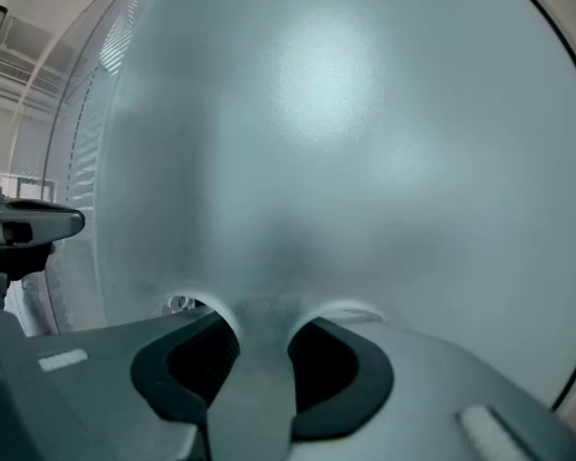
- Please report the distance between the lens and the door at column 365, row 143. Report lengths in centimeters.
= 16.1
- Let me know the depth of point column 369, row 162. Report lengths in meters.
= 0.163
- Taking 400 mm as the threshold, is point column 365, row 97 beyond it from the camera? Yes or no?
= no
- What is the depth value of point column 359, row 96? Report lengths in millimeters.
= 161
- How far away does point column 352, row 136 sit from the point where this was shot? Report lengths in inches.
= 6.3
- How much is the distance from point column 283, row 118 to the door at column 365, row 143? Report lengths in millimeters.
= 85
